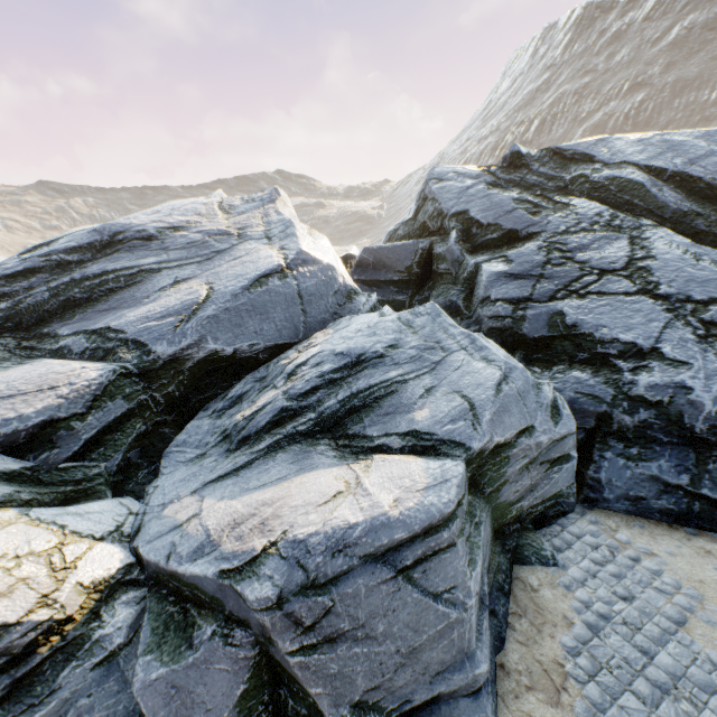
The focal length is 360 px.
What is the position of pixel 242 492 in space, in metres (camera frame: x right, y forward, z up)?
(-1.63, 5.04, -1.88)

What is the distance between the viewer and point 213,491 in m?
5.37

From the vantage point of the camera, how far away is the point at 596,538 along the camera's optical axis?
19.6 ft

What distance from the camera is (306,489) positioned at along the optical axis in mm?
4652

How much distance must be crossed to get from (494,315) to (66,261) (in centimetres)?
1232

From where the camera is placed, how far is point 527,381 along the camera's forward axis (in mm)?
5766

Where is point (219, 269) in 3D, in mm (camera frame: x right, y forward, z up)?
(-3745, 9625, 2391)

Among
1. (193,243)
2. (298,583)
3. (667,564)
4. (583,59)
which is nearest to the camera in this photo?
(298,583)

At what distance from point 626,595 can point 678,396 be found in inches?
126

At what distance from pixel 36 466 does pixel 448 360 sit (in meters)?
6.93

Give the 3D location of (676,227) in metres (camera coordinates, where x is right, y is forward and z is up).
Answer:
(7.90, 8.92, 3.25)

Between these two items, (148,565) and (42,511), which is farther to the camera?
(42,511)

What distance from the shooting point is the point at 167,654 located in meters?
3.86

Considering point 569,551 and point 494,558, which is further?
point 569,551

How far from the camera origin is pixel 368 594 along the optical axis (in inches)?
146

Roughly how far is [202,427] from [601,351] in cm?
805

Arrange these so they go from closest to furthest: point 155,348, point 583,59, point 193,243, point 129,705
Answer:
1. point 129,705
2. point 155,348
3. point 193,243
4. point 583,59

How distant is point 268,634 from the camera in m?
3.63

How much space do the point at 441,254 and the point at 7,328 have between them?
12.5 meters

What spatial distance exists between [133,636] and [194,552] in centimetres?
145

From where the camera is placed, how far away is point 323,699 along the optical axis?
355 cm

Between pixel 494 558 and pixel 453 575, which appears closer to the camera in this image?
pixel 453 575

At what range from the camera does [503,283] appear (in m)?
8.66
